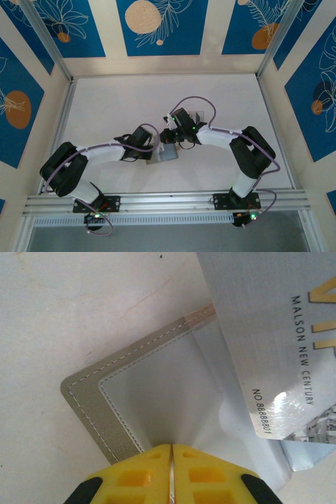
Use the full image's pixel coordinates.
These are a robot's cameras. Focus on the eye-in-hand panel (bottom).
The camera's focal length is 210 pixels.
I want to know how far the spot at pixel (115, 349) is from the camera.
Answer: It's roughly 9.0 cm from the lens.
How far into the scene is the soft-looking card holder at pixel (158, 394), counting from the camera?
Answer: 9.4 cm.
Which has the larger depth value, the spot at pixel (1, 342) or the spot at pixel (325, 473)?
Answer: The spot at pixel (325, 473) is further away.
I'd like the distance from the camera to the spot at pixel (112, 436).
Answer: 9.1 cm, roughly.
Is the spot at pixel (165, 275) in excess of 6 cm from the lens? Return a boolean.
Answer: True
